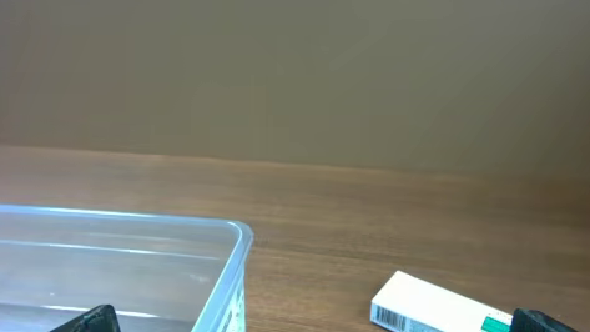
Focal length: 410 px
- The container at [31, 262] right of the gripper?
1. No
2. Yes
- 1. No
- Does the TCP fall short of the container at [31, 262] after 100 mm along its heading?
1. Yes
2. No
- 1. Yes
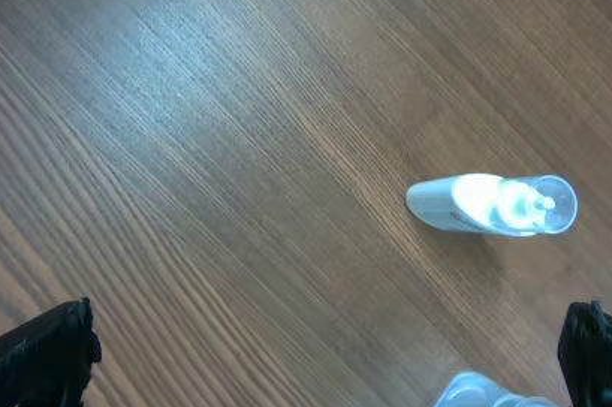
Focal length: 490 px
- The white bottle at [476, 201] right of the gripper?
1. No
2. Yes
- 2. Yes
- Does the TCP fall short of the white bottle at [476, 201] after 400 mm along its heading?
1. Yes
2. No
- 2. No
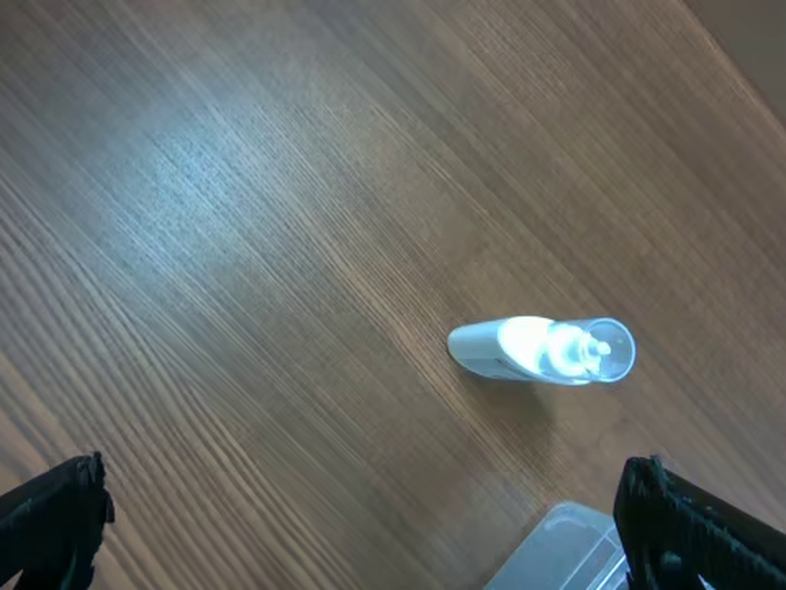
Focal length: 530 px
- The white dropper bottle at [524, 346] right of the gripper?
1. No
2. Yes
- 2. Yes
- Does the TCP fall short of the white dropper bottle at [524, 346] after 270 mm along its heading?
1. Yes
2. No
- 2. No
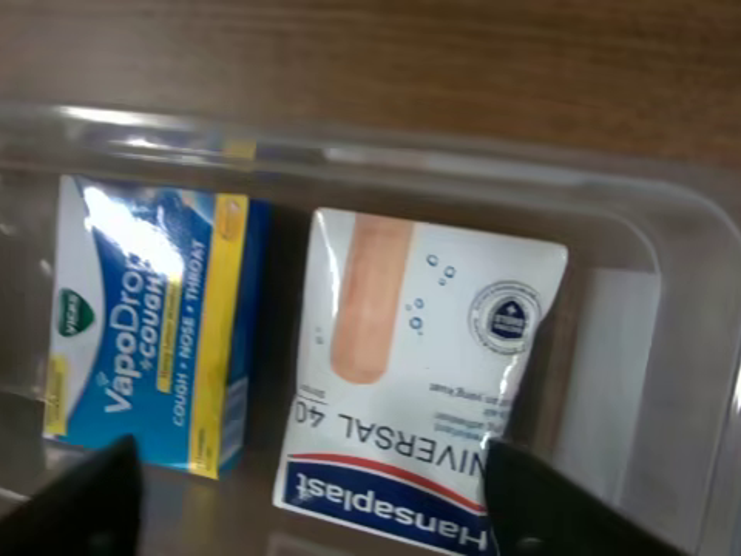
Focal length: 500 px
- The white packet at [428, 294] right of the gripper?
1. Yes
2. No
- 1. Yes
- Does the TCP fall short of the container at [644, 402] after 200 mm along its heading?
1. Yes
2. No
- 2. No
